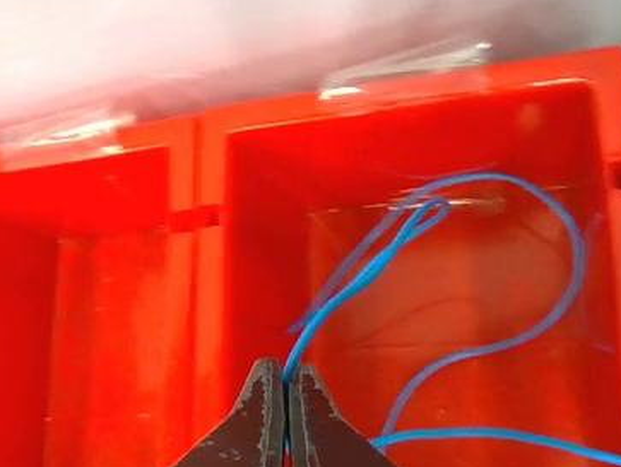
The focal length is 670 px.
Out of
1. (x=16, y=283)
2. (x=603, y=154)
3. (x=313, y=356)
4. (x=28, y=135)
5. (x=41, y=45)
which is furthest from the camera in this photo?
(x=16, y=283)

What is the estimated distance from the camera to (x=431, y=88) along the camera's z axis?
186mm

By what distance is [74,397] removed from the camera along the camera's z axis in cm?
28.1

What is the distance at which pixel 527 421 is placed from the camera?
0.226 m

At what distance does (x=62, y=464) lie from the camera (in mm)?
274

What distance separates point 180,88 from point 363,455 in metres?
0.172

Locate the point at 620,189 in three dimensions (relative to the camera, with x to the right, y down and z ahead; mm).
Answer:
(76, -11, 167)

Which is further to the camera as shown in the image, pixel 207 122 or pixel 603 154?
pixel 207 122

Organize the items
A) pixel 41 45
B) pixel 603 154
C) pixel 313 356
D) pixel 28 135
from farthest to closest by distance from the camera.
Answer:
pixel 313 356 > pixel 28 135 > pixel 41 45 > pixel 603 154

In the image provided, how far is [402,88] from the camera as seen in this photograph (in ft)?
0.617

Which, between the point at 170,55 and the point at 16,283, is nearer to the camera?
the point at 170,55

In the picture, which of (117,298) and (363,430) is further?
(117,298)

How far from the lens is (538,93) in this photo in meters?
0.180

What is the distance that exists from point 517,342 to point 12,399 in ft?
0.653

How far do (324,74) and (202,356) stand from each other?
10.6 centimetres

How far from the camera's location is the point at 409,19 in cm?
20.9

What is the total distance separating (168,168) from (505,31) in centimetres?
11.7

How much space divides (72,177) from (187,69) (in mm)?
54

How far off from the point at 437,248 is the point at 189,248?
100mm

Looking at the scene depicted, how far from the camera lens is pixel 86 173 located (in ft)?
0.752

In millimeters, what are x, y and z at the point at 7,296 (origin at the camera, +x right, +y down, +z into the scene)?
(-124, 26, 270)

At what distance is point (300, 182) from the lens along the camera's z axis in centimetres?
23.4

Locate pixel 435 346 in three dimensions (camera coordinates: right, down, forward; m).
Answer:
(0.045, 0.041, 0.242)
